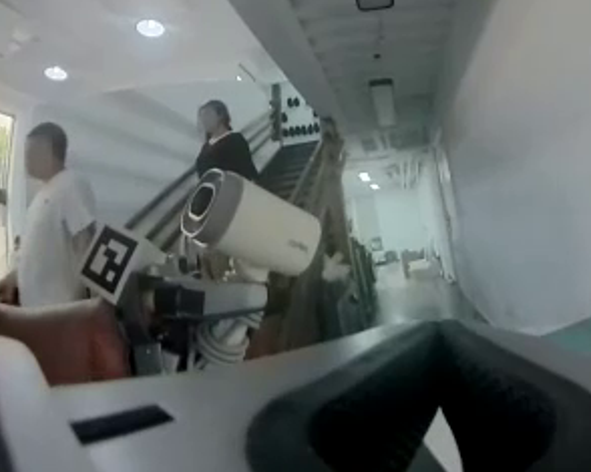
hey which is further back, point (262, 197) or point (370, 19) Point (370, 19)
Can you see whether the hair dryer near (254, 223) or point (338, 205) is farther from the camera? Point (338, 205)
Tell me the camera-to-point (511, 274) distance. 154 centimetres
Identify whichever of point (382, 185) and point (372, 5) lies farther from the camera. Point (382, 185)
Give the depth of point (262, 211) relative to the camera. 29 centimetres
